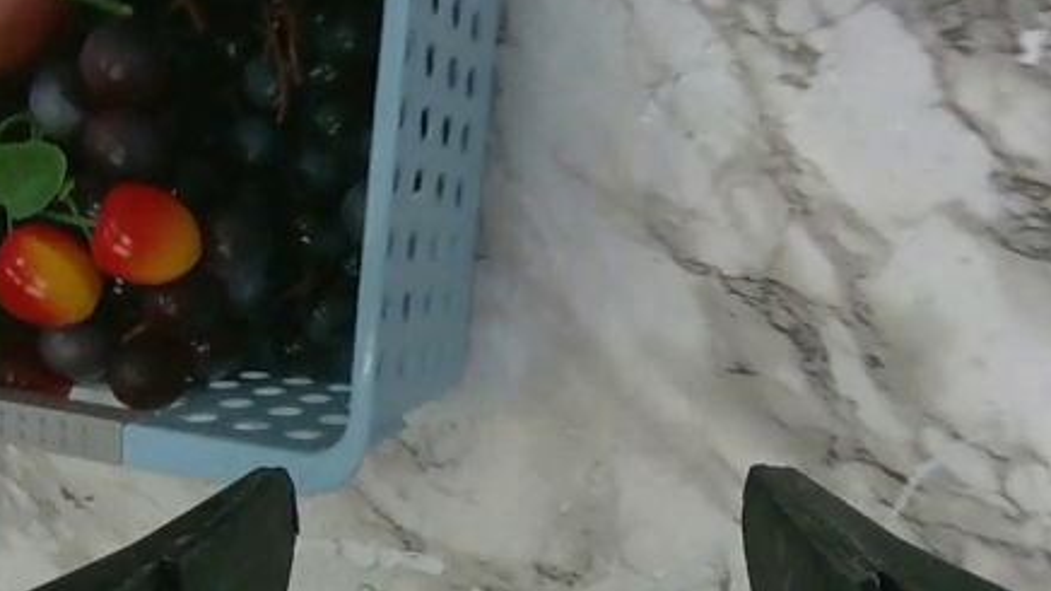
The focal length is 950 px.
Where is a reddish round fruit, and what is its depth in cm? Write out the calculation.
Position in the image: (44, 283)
Edge pixels: (24, 321), (69, 233)
Apparent size = sqrt((69 - 24)^2 + (321 - 233)^2) = 99 px
Physical size: about 2.4 cm
Distance from the camera = focal length * physical size / apparent size = 950 * 2.4 / 99 = 23.0 cm
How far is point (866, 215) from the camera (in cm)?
25.8
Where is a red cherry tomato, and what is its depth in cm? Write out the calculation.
Position in the image: (148, 242)
Edge pixels: (136, 284), (161, 191)
Apparent size = sqrt((161 - 136)^2 + (284 - 191)^2) = 96 px
Physical size: about 2.3 cm
Distance from the camera = focal length * physical size / apparent size = 950 * 2.3 / 96 = 22.8 cm
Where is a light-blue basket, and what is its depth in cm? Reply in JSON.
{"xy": [307, 428], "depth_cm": 23.4}
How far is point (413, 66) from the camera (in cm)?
21.5
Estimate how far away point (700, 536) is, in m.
0.28
